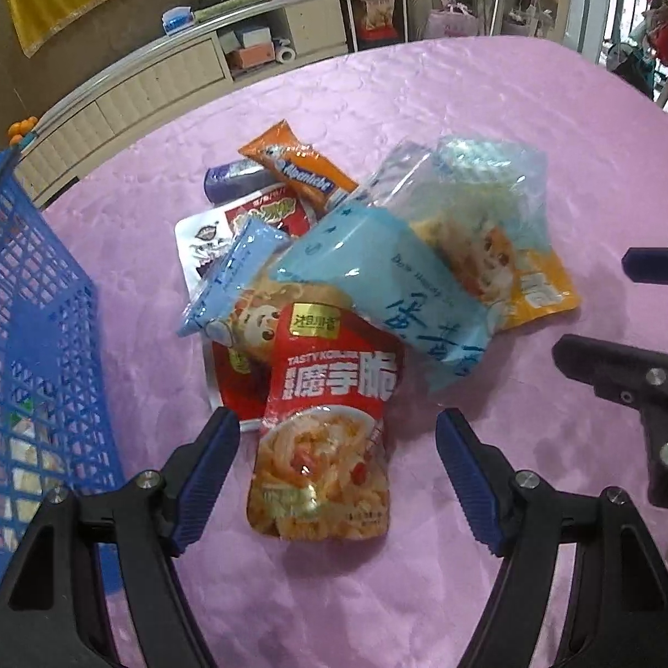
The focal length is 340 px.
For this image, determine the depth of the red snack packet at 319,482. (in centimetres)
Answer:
10.8 cm
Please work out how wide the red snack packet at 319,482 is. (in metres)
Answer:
0.046 m
